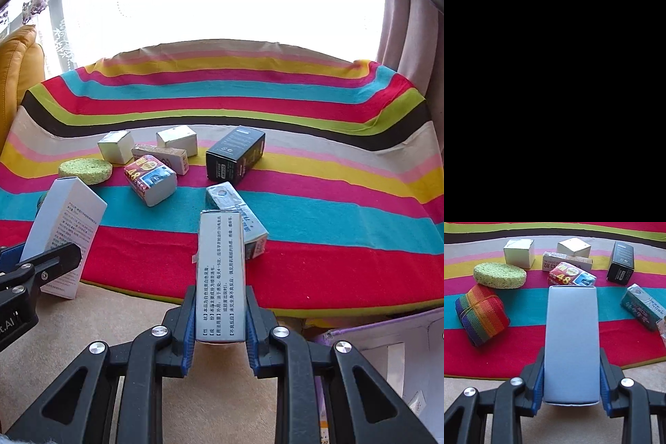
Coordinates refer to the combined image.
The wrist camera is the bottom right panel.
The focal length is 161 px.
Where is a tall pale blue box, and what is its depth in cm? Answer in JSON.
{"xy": [572, 340], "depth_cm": 10.2}
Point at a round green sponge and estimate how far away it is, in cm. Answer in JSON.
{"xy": [500, 275], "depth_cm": 18.2}
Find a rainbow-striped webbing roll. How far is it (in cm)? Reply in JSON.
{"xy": [482, 314], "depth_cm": 15.8}
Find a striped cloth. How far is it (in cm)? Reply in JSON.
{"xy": [544, 225], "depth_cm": 37.0}
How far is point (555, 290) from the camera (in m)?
0.12
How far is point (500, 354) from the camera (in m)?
0.17
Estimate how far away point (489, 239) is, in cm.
30.6
